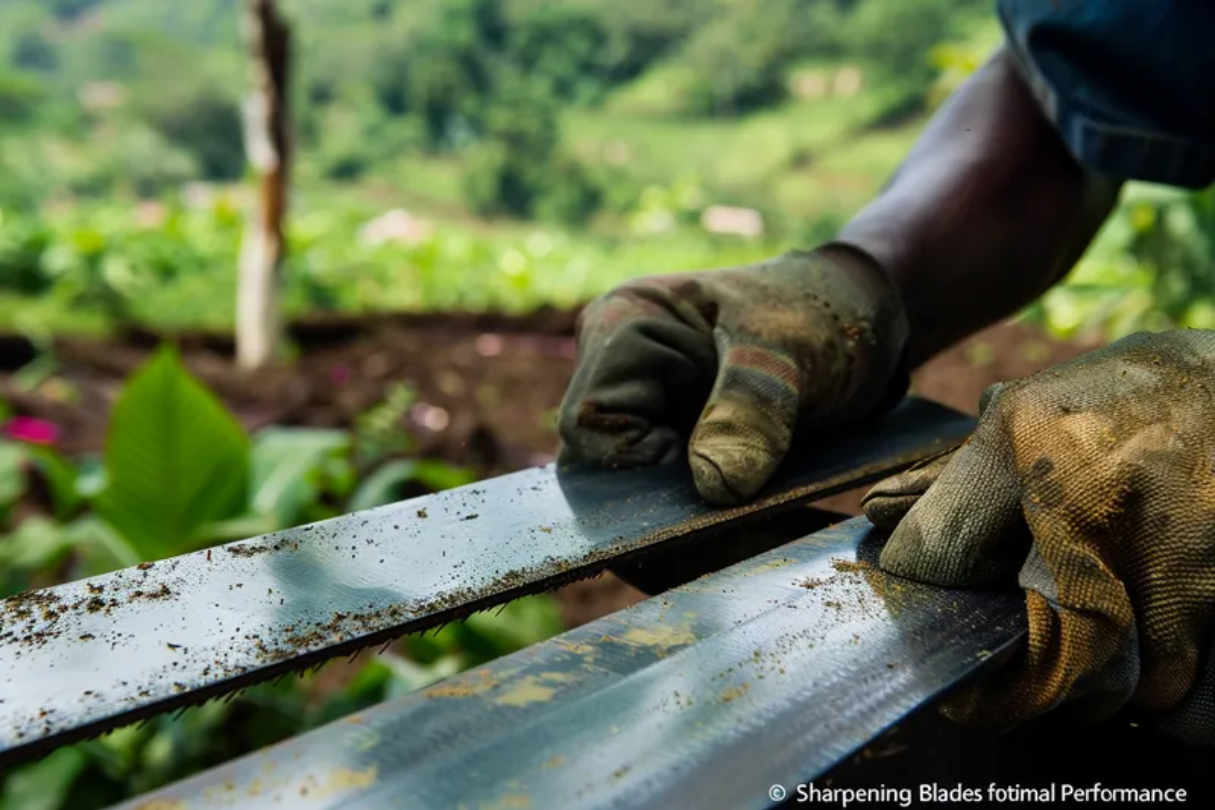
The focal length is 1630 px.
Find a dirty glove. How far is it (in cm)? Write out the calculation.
Position in the image: (732, 365)
Edge pixels: (559, 417), (902, 316)
Apparent span = √((902 − 559)² + (417 − 316)²) = 358 px
True span ≈ 14.5 cm
Distance = focal length × true span ÷ apparent span = 1630 × 14.5 ÷ 358 = 66.0 cm
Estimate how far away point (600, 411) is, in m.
0.654
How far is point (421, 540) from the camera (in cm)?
56.5
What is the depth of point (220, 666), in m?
0.485
